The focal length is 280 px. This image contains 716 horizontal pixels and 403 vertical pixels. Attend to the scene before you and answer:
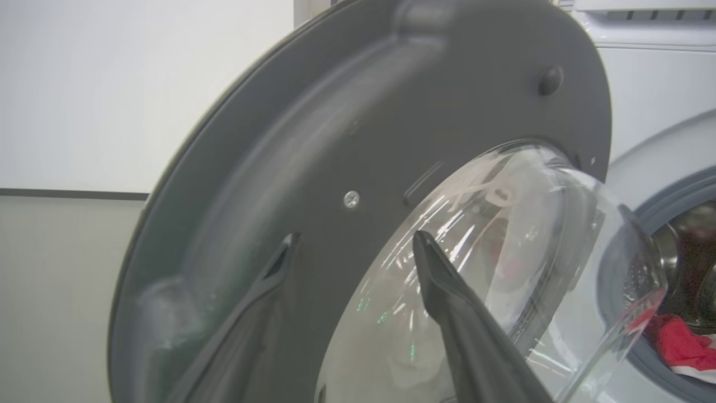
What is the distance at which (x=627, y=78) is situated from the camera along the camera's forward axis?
0.288m

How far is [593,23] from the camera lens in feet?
0.984

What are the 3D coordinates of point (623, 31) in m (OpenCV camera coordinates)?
(0.295, -0.184, 0.284)

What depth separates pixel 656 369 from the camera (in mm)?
349

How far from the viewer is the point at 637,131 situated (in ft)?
0.960

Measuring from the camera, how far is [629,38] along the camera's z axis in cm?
28.2

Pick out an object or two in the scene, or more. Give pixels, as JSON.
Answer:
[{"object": "glass bowl", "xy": [531, 234]}]

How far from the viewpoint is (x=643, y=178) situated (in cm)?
30.6

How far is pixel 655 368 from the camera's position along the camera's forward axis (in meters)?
0.350

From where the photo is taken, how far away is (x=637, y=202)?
1.031 feet

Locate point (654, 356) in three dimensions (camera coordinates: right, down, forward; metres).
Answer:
(0.411, 0.222, 0.353)
